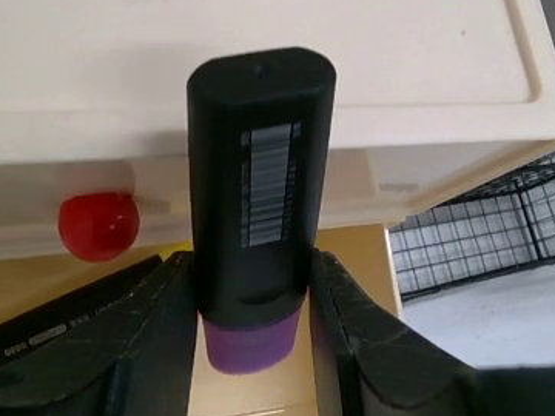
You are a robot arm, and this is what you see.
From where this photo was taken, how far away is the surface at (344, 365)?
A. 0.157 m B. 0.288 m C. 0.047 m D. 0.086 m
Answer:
D
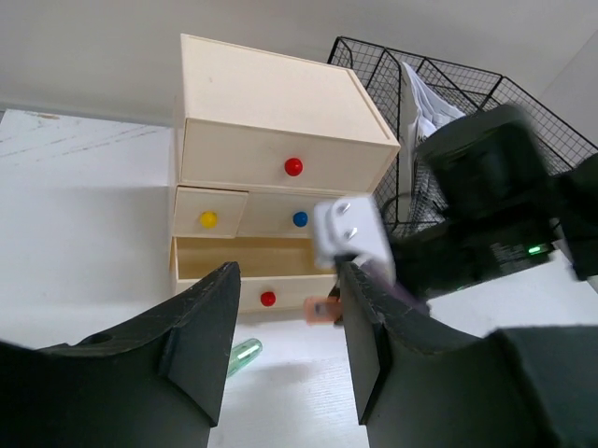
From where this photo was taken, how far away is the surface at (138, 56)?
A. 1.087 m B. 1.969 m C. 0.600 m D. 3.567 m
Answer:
C
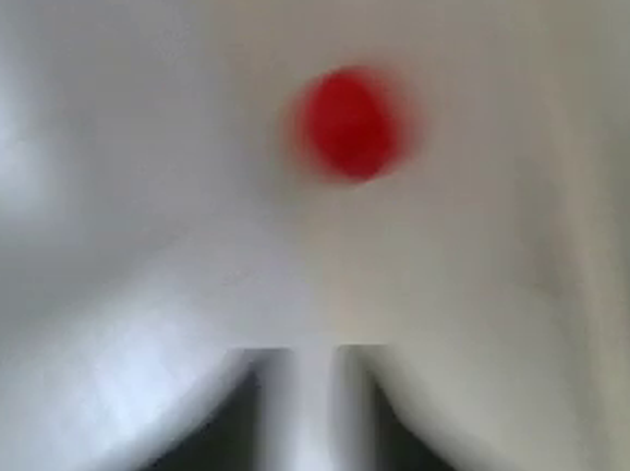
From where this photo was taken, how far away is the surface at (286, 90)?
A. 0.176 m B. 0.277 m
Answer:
A
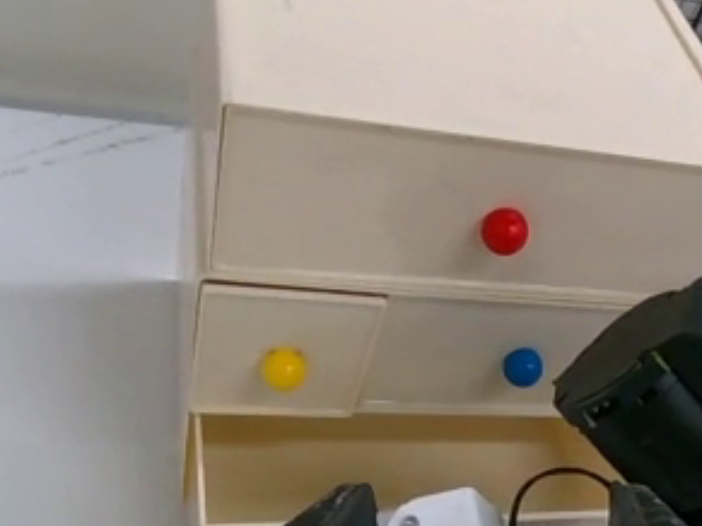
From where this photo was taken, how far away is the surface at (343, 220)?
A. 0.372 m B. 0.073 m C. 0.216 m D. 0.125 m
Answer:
A
